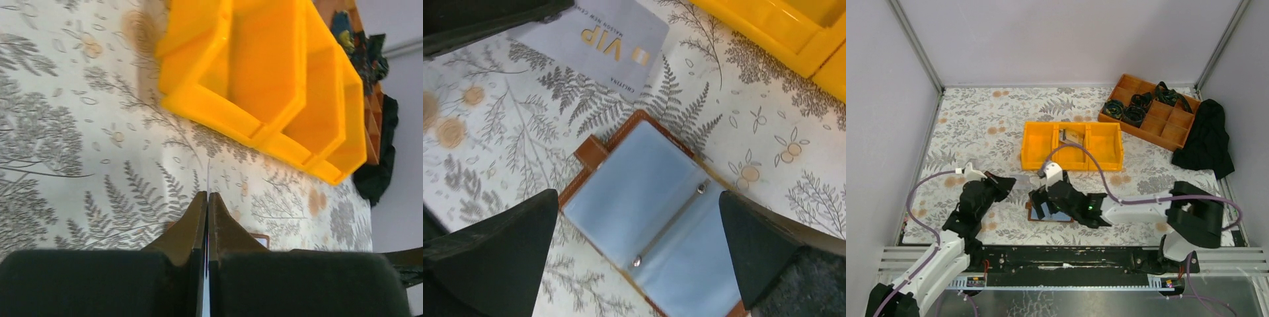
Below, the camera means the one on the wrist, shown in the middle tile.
**Quick one: point [670, 151] or the grey VIP card @ [594, 39], which is farther out from the camera?**
point [670, 151]

**How much is the distance from point [807, 261] to the grey VIP card @ [594, 39]? (Unit: cm) Digits only.**
15.2

**Is point [781, 240] less than 20 centimeters away from where the picture was taken? (Y/N)**
Y

**I'd like the distance from the camera to point [431, 275]. (Unit: cm) Digits only.**
6.1

**Is point [807, 261] out past 5.4 centimeters from the camera? (Y/N)**
Y

